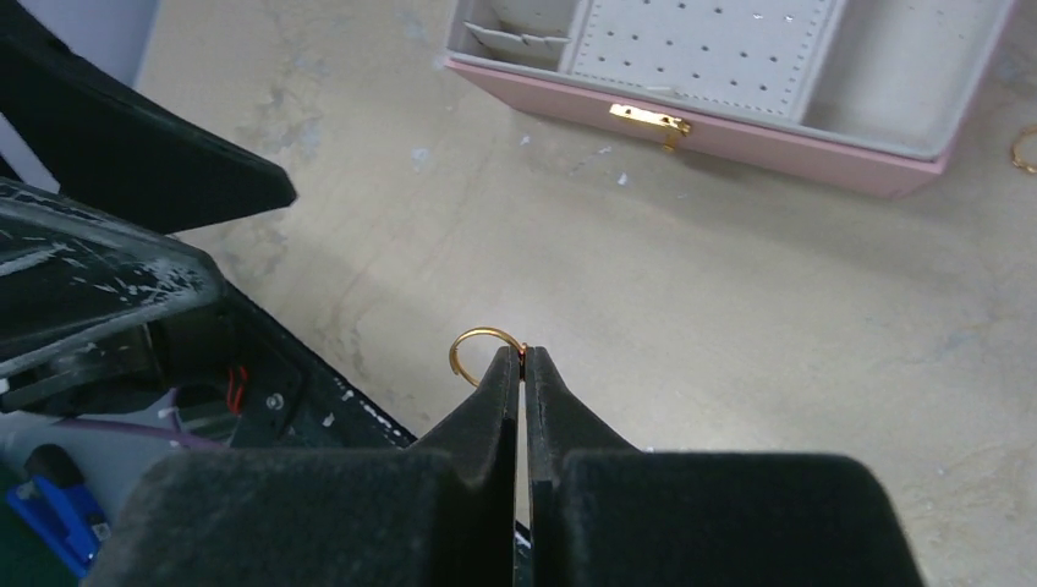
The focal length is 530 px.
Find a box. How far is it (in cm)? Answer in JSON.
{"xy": [811, 88], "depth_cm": 21.0}
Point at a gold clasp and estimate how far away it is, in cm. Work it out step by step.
Position in the image: (679, 129)
Opposite edges: (620, 104), (679, 137)
Size in pixels = √((679 - 620)² + (137 - 104)²) = 68 px
Physical size ≈ 3.1 cm
Depth = focal length × physical size / size in pixels = 530 × 3.1 / 68 = 24.2 cm
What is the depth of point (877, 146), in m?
0.198
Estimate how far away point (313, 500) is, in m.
0.032
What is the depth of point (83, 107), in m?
0.163
